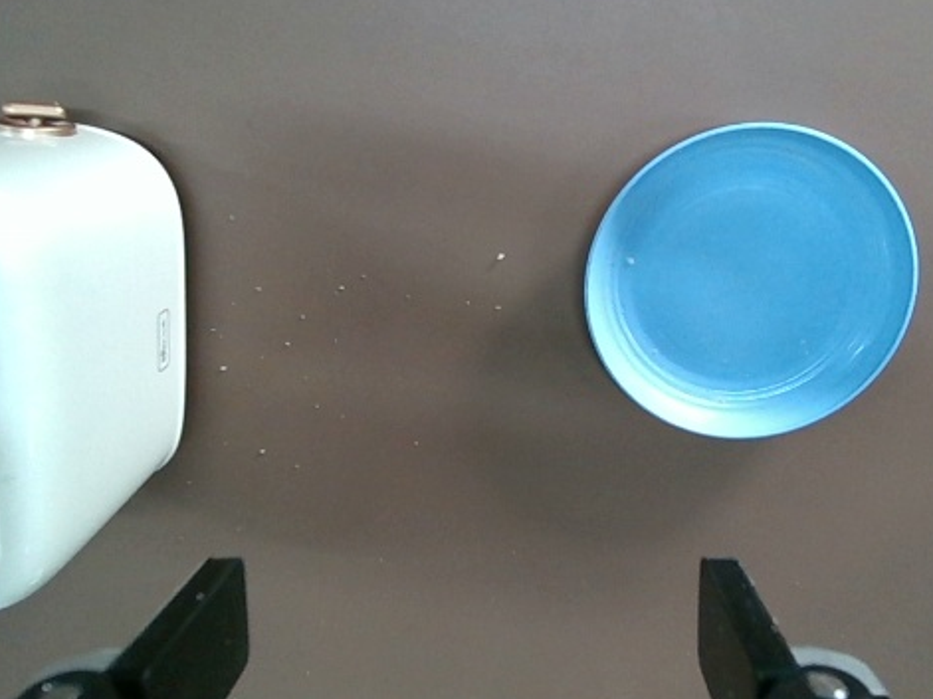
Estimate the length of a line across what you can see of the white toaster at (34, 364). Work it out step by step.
Real size ≈ 25.0 cm
Endpoints: (34, 105), (34, 589)
Apparent size = 589 - 105 = 484 px
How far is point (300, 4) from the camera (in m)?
0.439
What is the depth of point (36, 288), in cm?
33.2
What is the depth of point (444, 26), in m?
0.442
